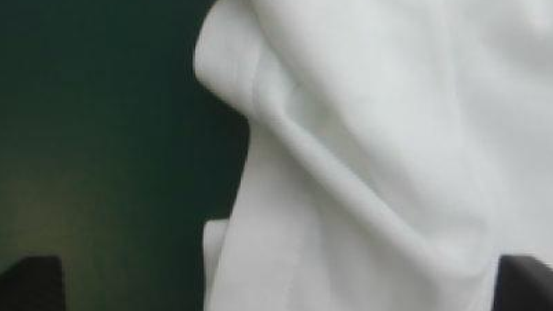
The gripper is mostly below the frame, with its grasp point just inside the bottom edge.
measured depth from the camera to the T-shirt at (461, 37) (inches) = 8.6
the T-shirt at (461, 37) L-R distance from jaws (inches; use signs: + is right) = +2.3
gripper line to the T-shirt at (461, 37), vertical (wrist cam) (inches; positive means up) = +0.8
